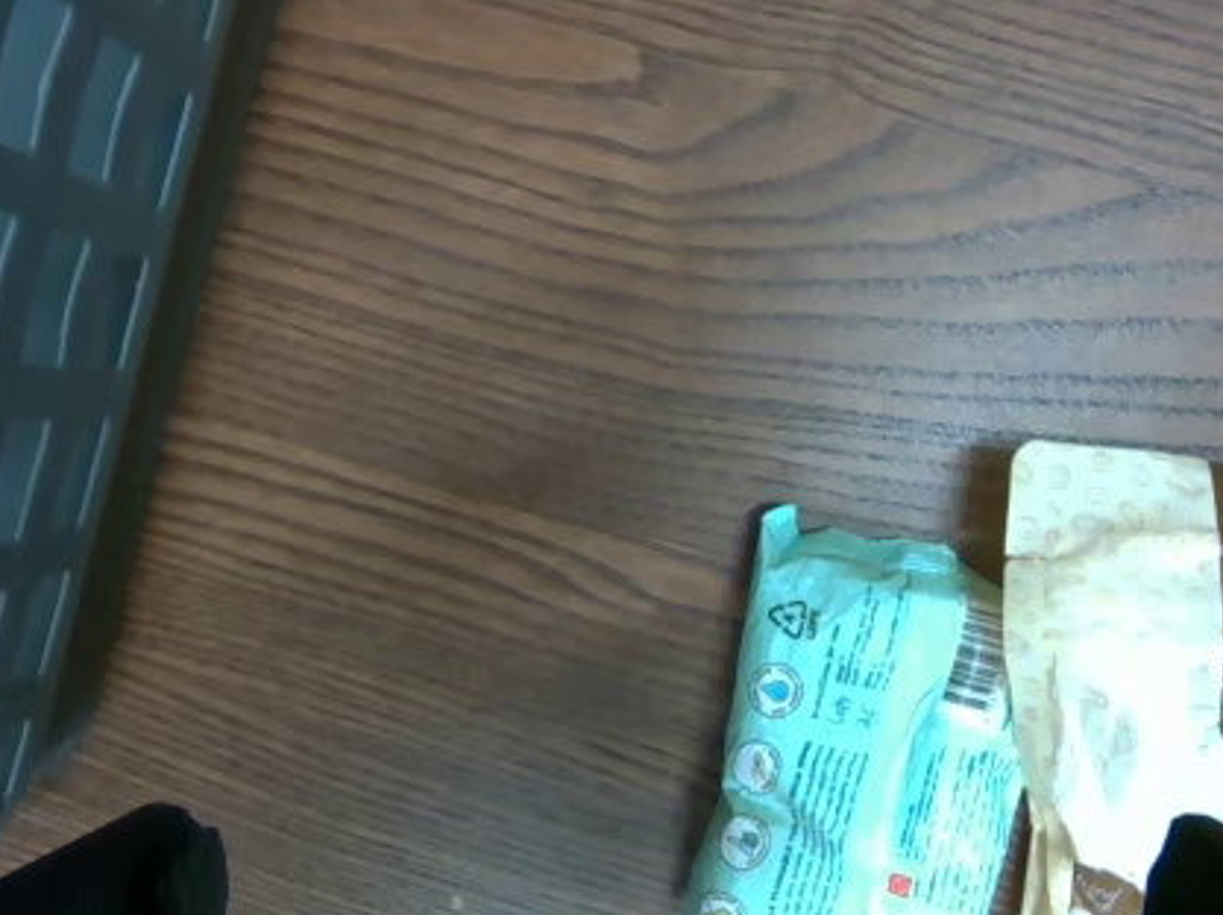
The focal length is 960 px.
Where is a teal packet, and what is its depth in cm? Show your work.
Pixel: (854, 849)
Edges: (728, 760), (1010, 815)
Span in the image = √((1010 - 728)² + (815 - 760)²) = 287 px
Real span ≈ 6.9 cm
Depth = focal length · real span / span in the image = 960 · 6.9 / 287 = 23.1 cm
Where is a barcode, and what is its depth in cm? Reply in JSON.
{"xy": [972, 693], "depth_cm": 22.7}
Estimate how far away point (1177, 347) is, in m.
0.24
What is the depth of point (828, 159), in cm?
23.9
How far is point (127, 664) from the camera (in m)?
0.26
